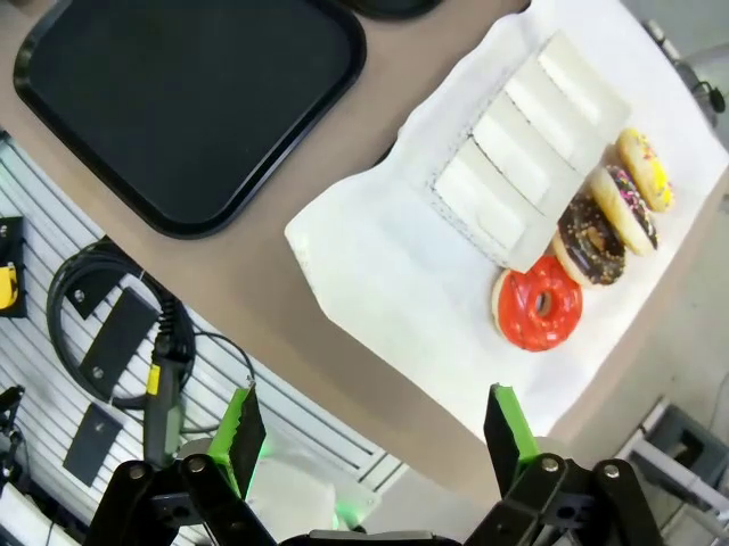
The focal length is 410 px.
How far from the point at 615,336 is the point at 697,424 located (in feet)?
5.758

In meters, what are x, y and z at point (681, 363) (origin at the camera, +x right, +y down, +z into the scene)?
(1.515, 0.394, 1.539)

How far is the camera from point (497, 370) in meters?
0.380

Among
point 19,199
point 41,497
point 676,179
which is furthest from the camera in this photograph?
point 41,497

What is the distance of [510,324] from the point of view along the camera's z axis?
349 mm

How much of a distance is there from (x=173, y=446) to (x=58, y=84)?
1.533 feet

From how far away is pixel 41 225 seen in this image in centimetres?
45.7

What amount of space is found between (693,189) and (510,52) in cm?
26.8

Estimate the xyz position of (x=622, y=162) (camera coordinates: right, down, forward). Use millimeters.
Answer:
(244, -113, 329)

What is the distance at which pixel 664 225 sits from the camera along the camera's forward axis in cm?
36.0

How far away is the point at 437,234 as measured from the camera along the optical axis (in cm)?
35.6

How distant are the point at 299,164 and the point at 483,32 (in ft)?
0.744

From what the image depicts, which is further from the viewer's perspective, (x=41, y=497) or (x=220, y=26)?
(x=41, y=497)

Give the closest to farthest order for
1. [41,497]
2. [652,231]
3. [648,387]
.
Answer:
[652,231], [41,497], [648,387]

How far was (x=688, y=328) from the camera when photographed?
1.516 metres

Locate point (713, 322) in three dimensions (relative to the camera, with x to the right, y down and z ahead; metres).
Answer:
(1.746, 0.207, 1.535)

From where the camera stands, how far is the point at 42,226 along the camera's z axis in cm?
45.8

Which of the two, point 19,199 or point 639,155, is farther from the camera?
point 19,199

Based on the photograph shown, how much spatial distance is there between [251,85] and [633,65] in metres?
0.390

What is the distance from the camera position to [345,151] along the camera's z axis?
1.152ft

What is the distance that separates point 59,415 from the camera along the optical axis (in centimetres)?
49.6

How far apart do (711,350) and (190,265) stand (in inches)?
90.67
